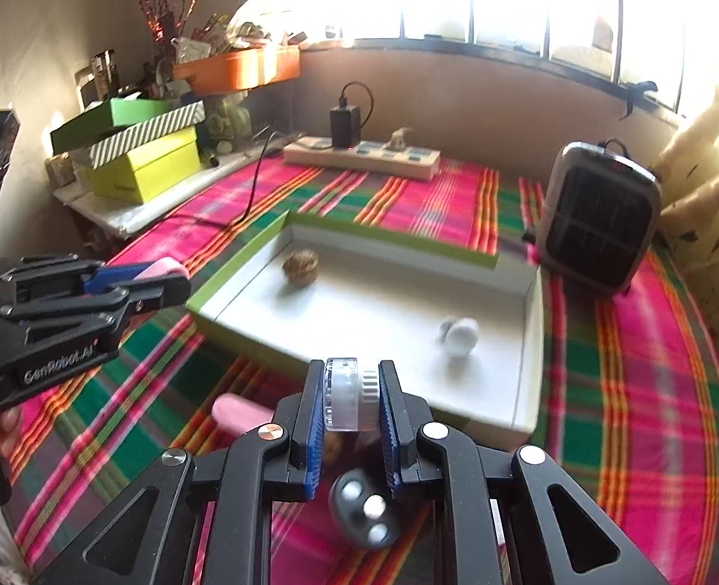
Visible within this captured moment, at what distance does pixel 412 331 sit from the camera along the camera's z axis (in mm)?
233

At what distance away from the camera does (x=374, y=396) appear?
0.314 ft

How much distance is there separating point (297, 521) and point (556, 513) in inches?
5.50

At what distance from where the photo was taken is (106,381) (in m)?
0.19

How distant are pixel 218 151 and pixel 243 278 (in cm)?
46.7

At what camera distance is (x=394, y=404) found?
85mm

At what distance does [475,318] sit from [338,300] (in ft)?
0.36

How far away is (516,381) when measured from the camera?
197mm

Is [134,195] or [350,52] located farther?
[350,52]

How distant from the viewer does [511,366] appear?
20.6 centimetres

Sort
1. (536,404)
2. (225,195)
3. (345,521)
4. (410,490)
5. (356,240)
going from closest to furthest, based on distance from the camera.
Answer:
(410,490) < (345,521) < (536,404) < (356,240) < (225,195)

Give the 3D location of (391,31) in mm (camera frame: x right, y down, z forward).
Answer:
(69, -512, 472)

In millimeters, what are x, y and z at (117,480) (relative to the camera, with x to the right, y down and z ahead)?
(-159, 126, 138)

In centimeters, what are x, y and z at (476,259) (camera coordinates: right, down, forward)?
(9.7, -2.8, 25.3)

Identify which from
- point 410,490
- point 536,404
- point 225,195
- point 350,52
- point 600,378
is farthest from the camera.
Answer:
point 350,52

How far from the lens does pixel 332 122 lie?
0.45m

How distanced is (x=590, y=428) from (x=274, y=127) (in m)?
0.73

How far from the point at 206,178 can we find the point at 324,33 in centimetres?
41.7

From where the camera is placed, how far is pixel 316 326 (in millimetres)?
238

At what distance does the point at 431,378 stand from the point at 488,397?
41 mm

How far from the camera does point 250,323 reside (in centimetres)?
24.0

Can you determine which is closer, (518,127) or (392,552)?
(392,552)

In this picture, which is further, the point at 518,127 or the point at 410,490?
the point at 518,127
